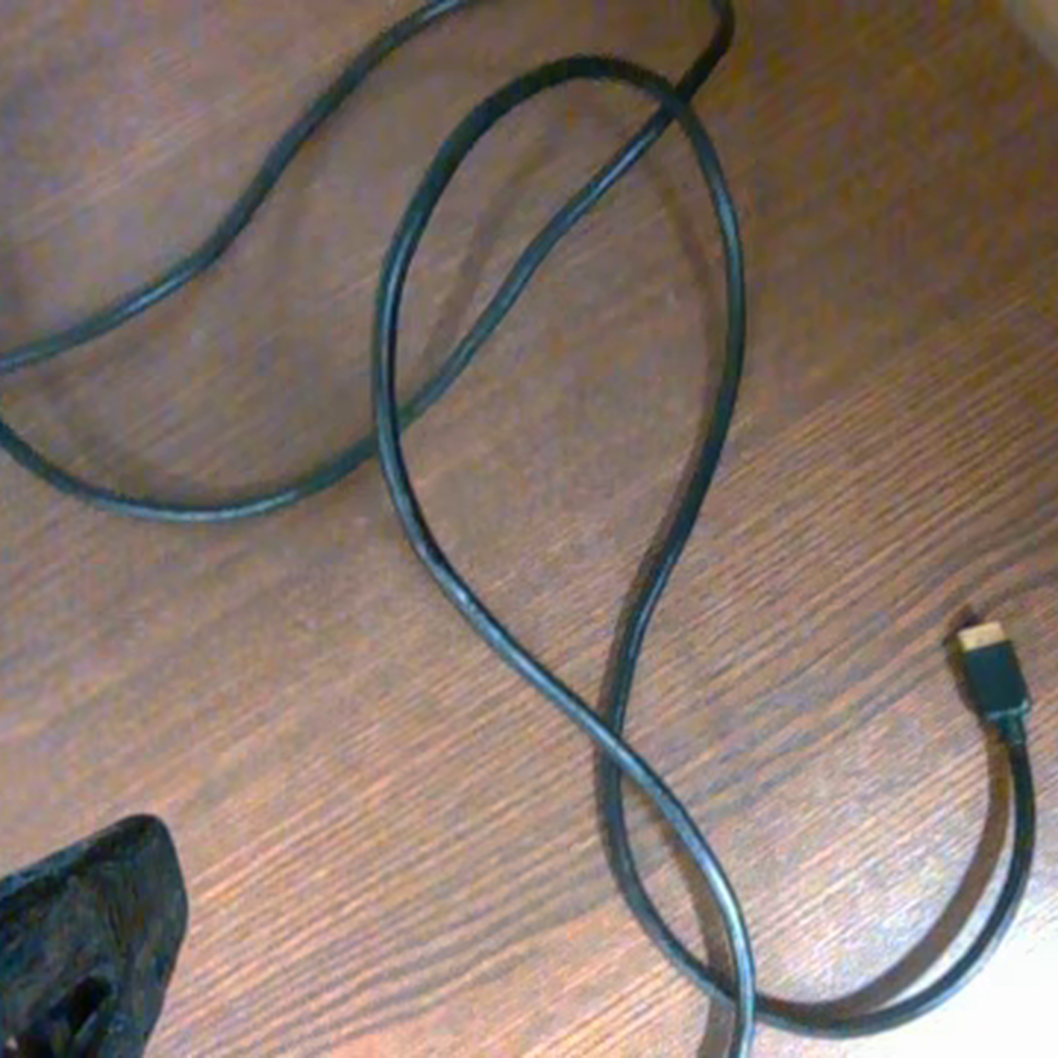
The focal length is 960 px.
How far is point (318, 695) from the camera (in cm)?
28.1
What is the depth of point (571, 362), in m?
0.301
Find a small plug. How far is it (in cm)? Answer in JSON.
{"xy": [985, 648], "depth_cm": 28.2}
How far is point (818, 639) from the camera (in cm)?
28.5
